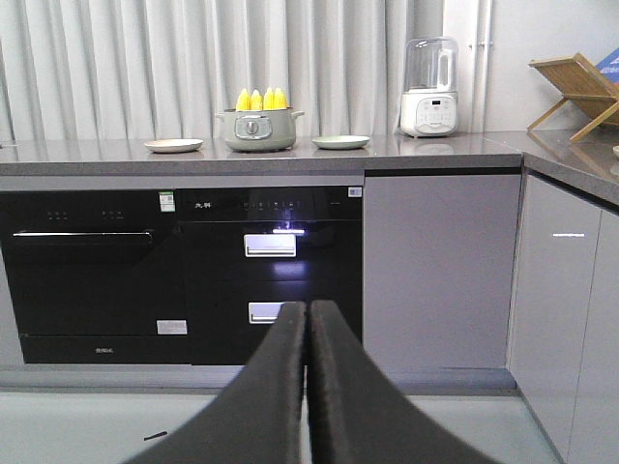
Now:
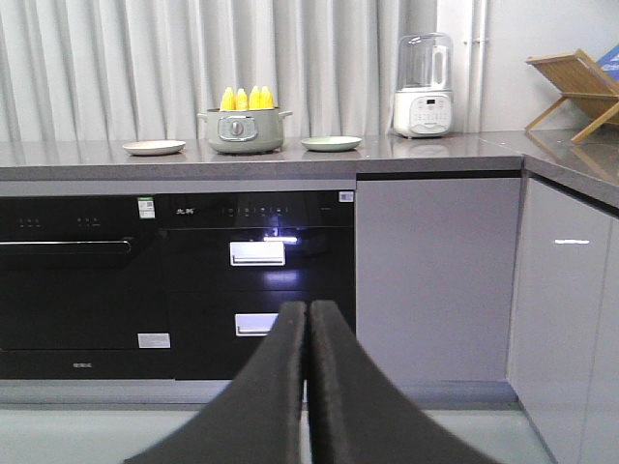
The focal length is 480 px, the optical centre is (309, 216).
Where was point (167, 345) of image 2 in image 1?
[184, 332]
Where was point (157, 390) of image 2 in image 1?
[174, 374]
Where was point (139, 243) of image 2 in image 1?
[160, 234]
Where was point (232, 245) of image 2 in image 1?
[247, 237]
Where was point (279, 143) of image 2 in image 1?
[291, 142]
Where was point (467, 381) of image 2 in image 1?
[469, 369]
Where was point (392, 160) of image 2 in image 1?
[399, 158]
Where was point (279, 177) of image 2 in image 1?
[291, 173]
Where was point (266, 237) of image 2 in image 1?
[278, 230]
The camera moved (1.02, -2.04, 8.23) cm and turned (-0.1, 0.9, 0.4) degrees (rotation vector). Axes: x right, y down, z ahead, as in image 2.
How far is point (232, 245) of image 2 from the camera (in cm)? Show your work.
Match in image 1: (247, 237)
Lens distortion: small
Without the rotation = (247, 237) rotated by (0.1, -0.9, -0.4) degrees = (239, 237)
Disparity in y = 237 - 245 = -8 px, too small to triangulate
Estimated depth ~ 142.5 cm
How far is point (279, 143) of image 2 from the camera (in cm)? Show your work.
Match in image 1: (291, 142)
Lens distortion: small
Without the rotation = (291, 142) rotated by (0.1, -0.9, -0.4) degrees = (283, 141)
Disparity in x = 283 - 279 = 4 px, too small to triangulate
Estimated depth ~ 150.0 cm
